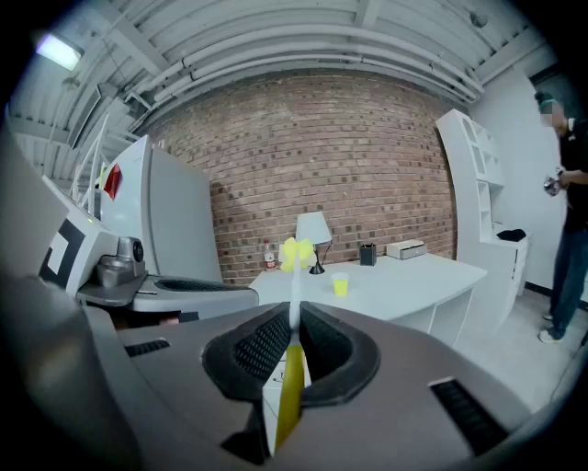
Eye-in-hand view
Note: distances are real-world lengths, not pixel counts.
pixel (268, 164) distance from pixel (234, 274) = 86 cm
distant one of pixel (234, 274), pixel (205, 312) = pixel (234, 274)
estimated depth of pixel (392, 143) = 88 cm
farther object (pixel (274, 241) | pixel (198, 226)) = pixel (274, 241)
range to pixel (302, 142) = 91 cm
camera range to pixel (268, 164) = 93 cm
